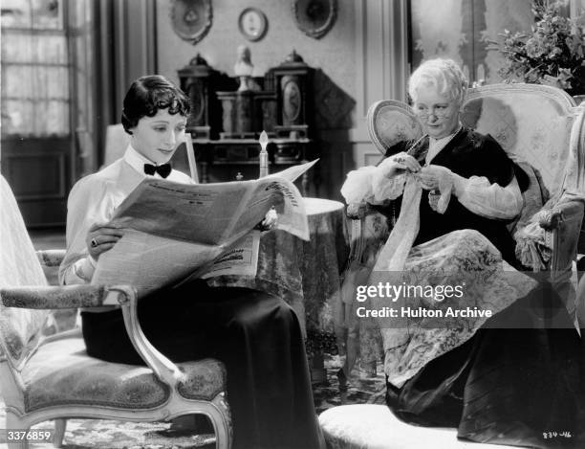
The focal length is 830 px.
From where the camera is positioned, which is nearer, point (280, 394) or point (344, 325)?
point (280, 394)

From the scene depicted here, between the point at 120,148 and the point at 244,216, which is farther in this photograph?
the point at 120,148

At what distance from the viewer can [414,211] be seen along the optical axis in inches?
92.9

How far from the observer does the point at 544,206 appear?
8.34 ft

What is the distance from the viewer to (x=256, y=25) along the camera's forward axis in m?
7.37

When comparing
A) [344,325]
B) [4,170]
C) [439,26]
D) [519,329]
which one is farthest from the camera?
[4,170]

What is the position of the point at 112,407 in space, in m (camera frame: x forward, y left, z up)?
(1.87, 0.41, -0.41)

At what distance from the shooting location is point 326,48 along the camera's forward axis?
715cm

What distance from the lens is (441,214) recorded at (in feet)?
7.68

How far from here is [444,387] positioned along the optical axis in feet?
7.02

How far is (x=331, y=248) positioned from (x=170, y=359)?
1.29 metres

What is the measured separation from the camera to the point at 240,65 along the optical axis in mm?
7047

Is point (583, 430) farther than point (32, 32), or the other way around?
point (32, 32)

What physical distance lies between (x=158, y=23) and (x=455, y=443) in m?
6.36

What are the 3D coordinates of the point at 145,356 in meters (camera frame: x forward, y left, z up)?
(1.83, 0.33, -0.29)

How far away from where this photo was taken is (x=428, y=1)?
20.9ft

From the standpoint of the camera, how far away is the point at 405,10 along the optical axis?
658 centimetres

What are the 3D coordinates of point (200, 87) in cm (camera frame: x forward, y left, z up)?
(729, 81, 121)

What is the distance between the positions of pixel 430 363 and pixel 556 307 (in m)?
0.40

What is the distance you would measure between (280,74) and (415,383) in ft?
17.0

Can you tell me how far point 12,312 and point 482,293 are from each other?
1187mm

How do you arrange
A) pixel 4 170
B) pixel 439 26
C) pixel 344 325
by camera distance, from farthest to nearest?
pixel 4 170, pixel 439 26, pixel 344 325

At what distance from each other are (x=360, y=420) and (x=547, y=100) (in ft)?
4.07
